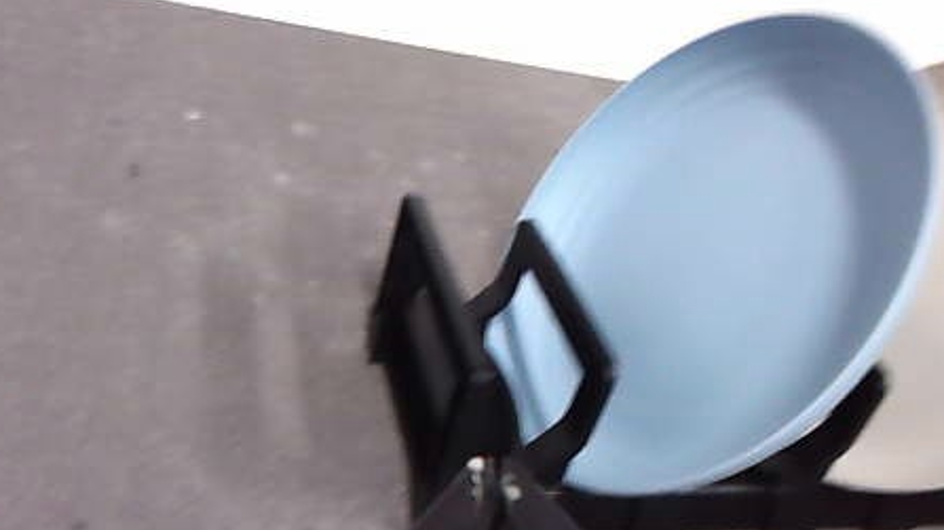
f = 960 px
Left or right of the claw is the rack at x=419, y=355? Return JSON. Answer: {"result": "left"}
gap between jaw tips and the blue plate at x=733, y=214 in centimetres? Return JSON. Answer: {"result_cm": 27.8}
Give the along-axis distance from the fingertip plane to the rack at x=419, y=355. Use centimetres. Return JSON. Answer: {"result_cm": 22.5}
